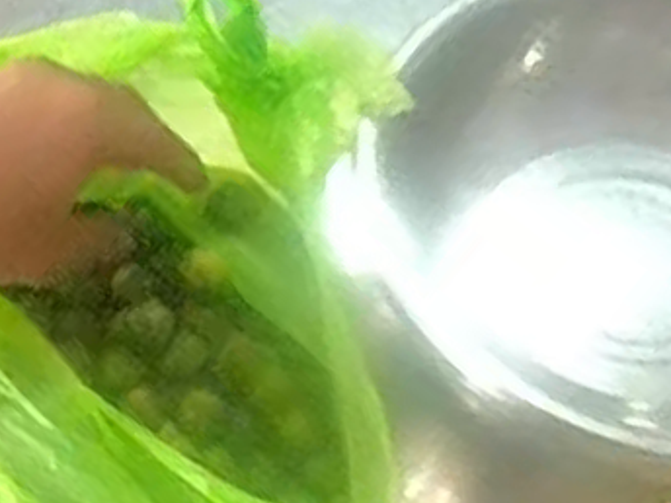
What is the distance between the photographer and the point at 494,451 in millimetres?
561

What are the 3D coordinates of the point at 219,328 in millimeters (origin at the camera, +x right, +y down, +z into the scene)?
(-52, 34, 547)

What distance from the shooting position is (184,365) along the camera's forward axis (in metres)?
0.527

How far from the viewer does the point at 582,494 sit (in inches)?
21.58

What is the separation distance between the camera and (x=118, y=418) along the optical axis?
485 mm

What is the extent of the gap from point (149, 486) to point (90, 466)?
0.080ft

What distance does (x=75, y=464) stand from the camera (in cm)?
47.1

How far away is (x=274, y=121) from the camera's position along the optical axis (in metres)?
0.541

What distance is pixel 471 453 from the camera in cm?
56.9

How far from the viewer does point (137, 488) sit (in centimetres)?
47.7

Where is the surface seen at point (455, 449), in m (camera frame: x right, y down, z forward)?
(0.052, 0.090, 0.574)

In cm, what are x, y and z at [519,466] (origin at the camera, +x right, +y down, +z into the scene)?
(7.8, 9.4, 55.8)

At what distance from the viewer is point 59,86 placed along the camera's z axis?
1.484 ft
